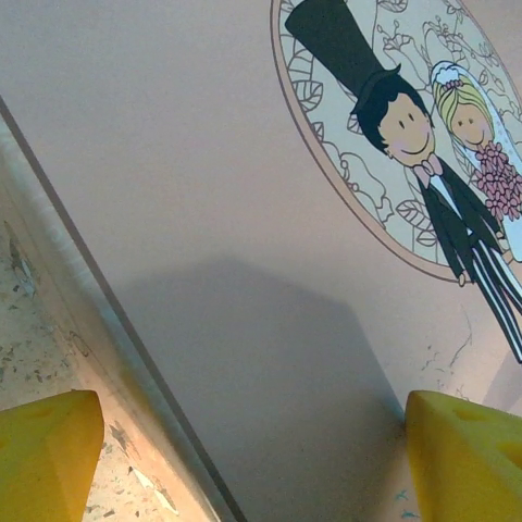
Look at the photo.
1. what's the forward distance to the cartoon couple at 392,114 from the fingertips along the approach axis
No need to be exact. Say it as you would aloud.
Sixty millimetres
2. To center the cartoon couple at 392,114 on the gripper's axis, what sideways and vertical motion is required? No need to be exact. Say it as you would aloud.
Right: forty millimetres and up: fifty-five millimetres
